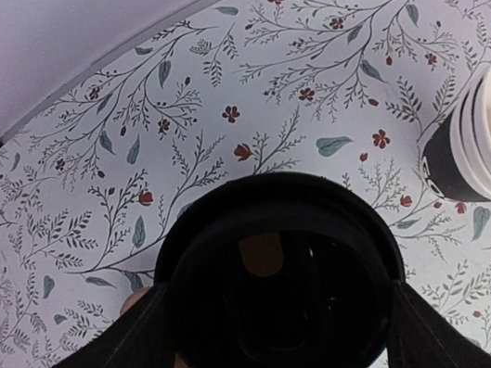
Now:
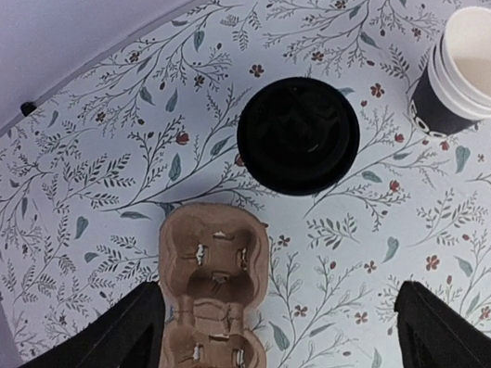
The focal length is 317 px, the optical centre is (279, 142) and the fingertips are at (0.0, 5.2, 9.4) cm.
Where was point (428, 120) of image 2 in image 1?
[443, 185]
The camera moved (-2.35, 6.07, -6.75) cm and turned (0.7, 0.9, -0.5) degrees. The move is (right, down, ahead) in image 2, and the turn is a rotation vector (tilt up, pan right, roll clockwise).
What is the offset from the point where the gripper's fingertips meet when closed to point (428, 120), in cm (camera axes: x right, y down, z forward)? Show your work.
Same point in image 1: (443, 185)
Lens distortion: too large to triangulate
Depth by eye ≈ 28.7 cm
Right of the camera ≈ 14.6 cm
Down from the camera ≈ -2.2 cm
Offset = (right, down, depth) - fingertips = (14.6, -2.2, 28.7) - (0.0, 5.2, 9.4) = (14.6, -7.4, 19.3) cm
Between the fingers? no
